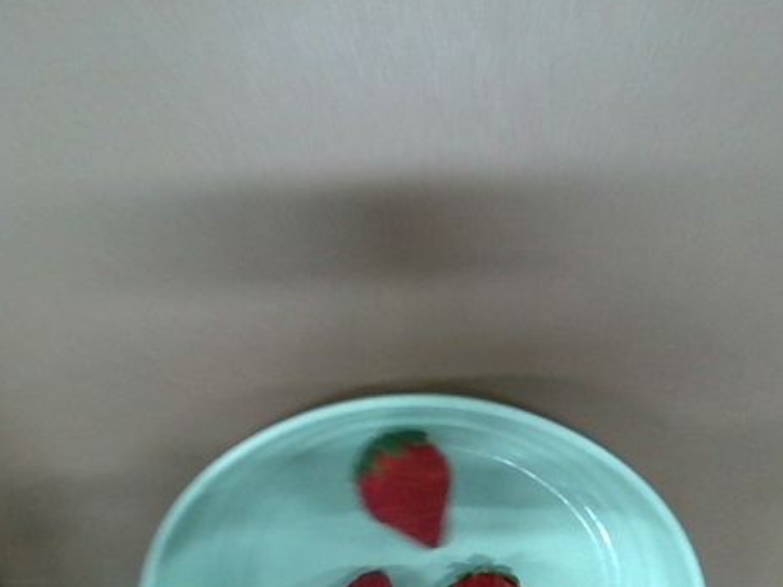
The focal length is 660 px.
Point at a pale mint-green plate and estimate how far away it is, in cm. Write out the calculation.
Position in the image: (241, 545)
Edges: (140, 580), (703, 580)
Apparent size = 703 − 140 = 563 px
True size ≈ 19.0 cm
Depth = focal length × true size / apparent size = 660 × 19.0 / 563 = 22.3 cm
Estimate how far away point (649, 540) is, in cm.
22.5
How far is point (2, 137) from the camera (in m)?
0.20
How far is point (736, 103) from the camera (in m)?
0.19
